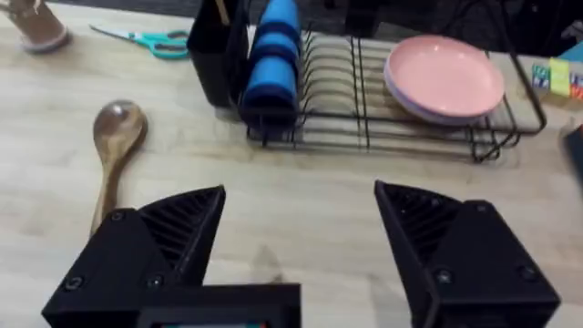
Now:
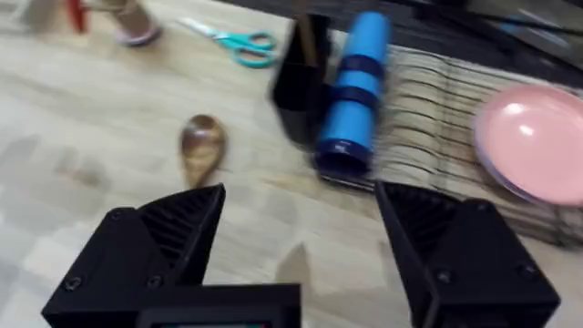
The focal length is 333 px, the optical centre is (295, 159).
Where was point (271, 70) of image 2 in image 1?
[191, 60]
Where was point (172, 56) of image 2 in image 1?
[84, 58]
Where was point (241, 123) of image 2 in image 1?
[164, 107]
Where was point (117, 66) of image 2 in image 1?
[20, 72]
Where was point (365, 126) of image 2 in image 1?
[285, 75]
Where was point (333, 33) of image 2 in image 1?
[248, 27]
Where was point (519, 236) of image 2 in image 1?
[447, 165]
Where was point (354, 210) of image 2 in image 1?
[290, 167]
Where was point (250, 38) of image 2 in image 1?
[167, 36]
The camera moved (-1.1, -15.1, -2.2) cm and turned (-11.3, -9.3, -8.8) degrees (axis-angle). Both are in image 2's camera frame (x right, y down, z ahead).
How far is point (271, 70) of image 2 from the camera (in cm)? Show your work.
In image 1: (191, 60)
Lens distortion: small
Without the rotation = (191, 60) rotated by (11.3, 9.3, 8.8) degrees = (264, -24)
Shift in y = -24 - 70 = -94 px
Pixels from centre = -24 - 159 = -183 px
Depth = (focal length * move down - pixels from centre * move ahead) / shift = (333 * (-15.1) - (-183) * (-2.2)) / (-94) = (-5028.3 - 402.6) / (-94) = -5430.9 / (-94) = 57.8 cm
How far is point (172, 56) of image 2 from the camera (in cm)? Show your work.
In image 1: (84, 58)
Lens distortion: small
Without the rotation = (84, 58) rotated by (11.3, 9.3, 8.8) degrees = (161, -35)
Shift in y = -35 - 56 = -91 px
Pixels from centre = -35 - 159 = -194 px
Depth = (focal length * move down - pixels from centre * move ahead) / shift = (333 * (-15.1) - (-194) * (-2.2)) / (-91) = (-5028.3 - 426.8) / (-91) = -5455.1 / (-91) = 59.9 cm
